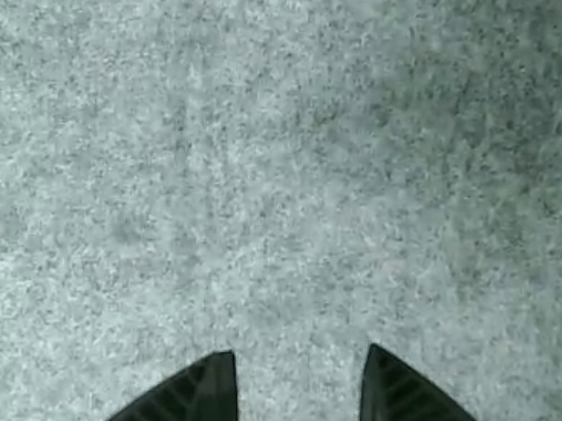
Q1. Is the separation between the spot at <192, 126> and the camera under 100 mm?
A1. No

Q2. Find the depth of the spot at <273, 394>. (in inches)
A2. 8.0

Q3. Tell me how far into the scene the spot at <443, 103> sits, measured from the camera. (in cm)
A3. 19.0

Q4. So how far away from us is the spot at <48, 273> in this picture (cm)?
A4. 20.6

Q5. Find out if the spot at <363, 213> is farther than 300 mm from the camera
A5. No

